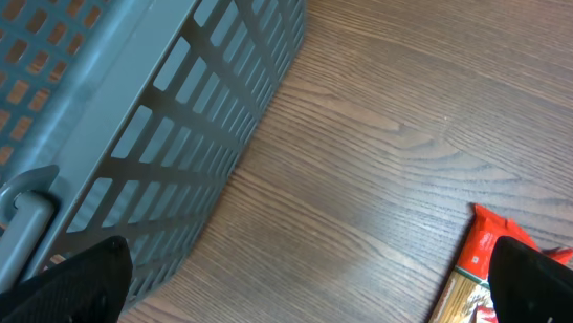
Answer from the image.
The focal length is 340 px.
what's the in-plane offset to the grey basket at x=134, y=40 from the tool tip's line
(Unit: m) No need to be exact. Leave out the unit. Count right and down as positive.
-0.06, -0.05
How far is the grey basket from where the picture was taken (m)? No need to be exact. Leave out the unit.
0.12
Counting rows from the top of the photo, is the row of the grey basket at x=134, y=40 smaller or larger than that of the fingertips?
smaller
